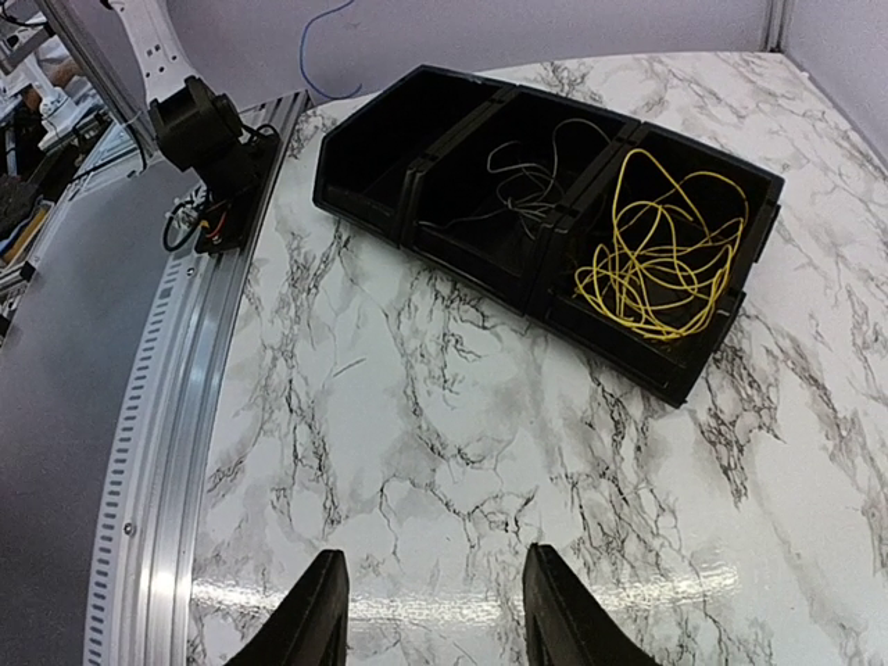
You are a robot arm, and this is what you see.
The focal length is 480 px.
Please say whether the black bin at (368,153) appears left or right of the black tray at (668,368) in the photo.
Left.
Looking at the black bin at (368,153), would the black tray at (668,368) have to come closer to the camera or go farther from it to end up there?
Farther.
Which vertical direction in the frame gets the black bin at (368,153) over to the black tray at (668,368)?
Down.
